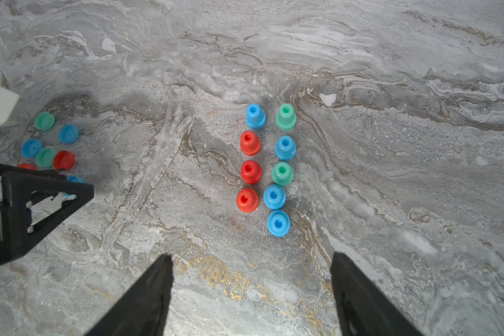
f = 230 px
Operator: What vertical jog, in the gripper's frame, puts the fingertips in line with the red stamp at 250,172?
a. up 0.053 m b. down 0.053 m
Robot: b
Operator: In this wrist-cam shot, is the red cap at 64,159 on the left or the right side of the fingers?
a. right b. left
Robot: b
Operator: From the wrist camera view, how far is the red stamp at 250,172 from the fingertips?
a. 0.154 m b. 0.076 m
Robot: a
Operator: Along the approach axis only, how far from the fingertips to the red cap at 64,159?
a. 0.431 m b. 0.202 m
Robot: b
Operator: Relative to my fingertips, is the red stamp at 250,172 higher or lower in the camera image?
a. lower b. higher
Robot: b
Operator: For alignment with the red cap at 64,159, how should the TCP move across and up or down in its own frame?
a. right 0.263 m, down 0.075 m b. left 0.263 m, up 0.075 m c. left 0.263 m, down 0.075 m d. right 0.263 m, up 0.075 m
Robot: c
